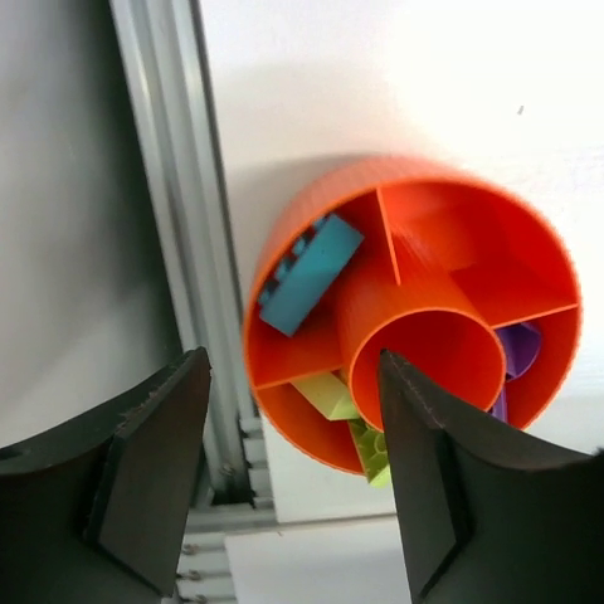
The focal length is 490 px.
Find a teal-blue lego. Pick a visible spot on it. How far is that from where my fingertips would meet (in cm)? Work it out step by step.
Where the fingertips would meet: pixel (291, 364), depth ≈ 14.9 cm
Teal-blue lego: pixel (327, 252), depth ≈ 23.3 cm
Ahead = object depth - fingertip depth = 23.3 - 14.9 = 8.4 cm
Right of the fingertips ≈ 1.3 cm
Down from the fingertips ≈ -4.2 cm
Total distance = √(ahead² + right² + down²) = √(8.4² + 1.3² + (-4.2)²) = 9.5 cm
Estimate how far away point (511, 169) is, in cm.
27.8
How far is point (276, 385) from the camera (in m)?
0.238
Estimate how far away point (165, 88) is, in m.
0.291
